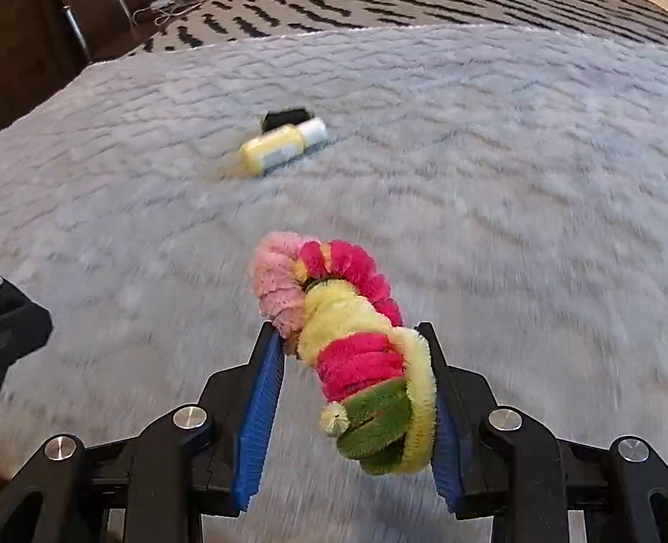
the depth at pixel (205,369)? 9.5in.
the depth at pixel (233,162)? 16.0in.
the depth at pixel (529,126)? 14.8in.
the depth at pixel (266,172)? 15.2in.
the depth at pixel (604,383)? 7.6in.
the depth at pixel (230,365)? 9.5in.
